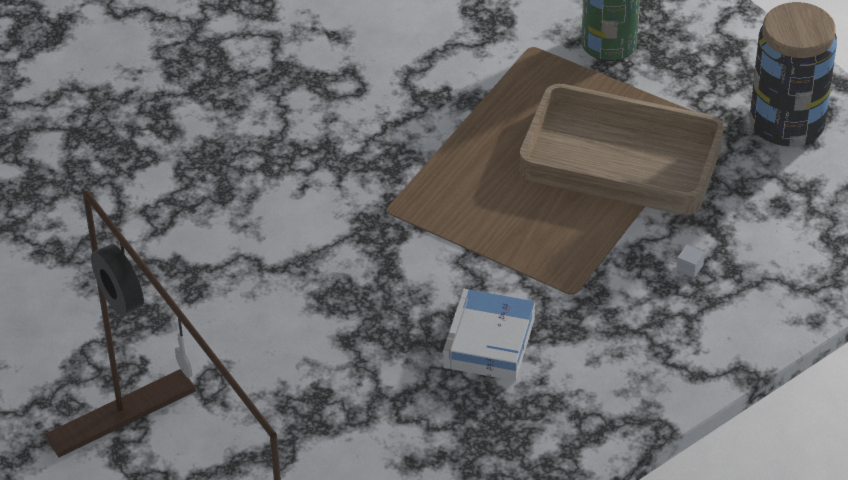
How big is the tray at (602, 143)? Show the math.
Real size ~ 21.3 cm
Opposite edges: (529, 128), (713, 168)
Apparent size = sqrt((713 - 529)**2 + (168 - 128)**2) = 188 px
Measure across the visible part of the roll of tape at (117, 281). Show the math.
Real size ~ 6.6 cm
Opposite edges: (101, 248), (133, 311)
Apparent size = sqrt((133 - 101)**2 + (311 - 248)**2) = 71 px
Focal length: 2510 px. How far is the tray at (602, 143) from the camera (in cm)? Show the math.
Distance from the camera = focal length * real size / apparent size = 2510 * 21.3 / 188 = 284.4 cm
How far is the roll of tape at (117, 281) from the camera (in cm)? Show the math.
Distance from the camera = focal length * real size / apparent size = 2510 * 6.6 / 71 = 233.3 cm
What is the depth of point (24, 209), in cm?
280.3
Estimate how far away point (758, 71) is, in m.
2.805
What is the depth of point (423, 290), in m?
2.711
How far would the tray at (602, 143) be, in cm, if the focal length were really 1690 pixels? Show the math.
Distance from the camera = focal length * real size / apparent size = 1690 * 21.3 / 188 = 191.5 cm
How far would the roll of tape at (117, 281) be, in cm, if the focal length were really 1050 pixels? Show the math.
Distance from the camera = focal length * real size / apparent size = 1050 * 6.6 / 71 = 97.6 cm
